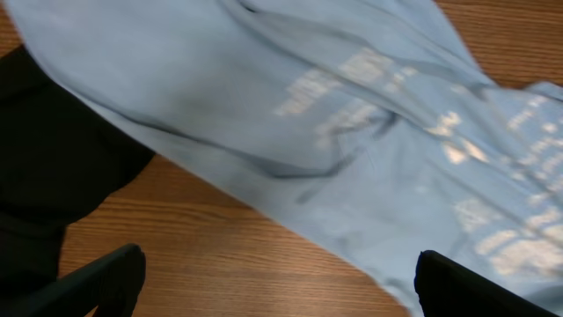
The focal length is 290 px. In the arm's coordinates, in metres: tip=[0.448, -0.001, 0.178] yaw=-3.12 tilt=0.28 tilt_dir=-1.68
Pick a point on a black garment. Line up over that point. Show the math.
Black garment: pixel (71, 158)
Spot straight below the gripper: (274, 160)
Error right in the picture ~ -0.175 m
Error up in the picture ~ 0.006 m
Picture right, in the arm's axes = (cos(yaw), sin(yaw)) = (cos(-3.12), sin(-3.12)) = (-1.000, -0.022)
Picture up, in the arm's axes = (-sin(yaw), cos(yaw)) = (0.022, -1.000)
Move = error right * picture right + error up * picture up = -0.175 * (-1.000, -0.022) + 0.006 * (0.022, -1.000) = (0.175, -0.002) m
Target = tip + move = (0.448, -0.001) + (0.175, -0.002) = (0.623, -0.003) m
Length of the move = sqrt(0.175**2 + (-0.002)**2) = 0.175 m
Lined up already (within 0.02 m)? 0.175 >= 0.02, so no
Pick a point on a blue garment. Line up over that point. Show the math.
Blue garment: pixel (323, 102)
Spot straight below the gripper: (274, 160)
Error right in the picture ~ 0.045 m
Error up in the picture ~ 0.055 m
Picture right, in the arm's axes = (cos(yaw), sin(yaw)) = (cos(-3.12), sin(-3.12)) = (-1.000, -0.022)
Picture up, in the arm's axes = (-sin(yaw), cos(yaw)) = (0.022, -1.000)
Move = error right * picture right + error up * picture up = 0.045 * (-1.000, -0.022) + 0.055 * (0.022, -1.000) = (-0.044, -0.056) m
Target = tip + move = (0.448, -0.001) + (-0.044, -0.056) = (0.404, -0.057) m
Length of the move = sqrt((-0.044)**2 + (-0.056)**2) = 0.071 m
Lined up already (within 0.02 m)? 0.071 >= 0.02, so no
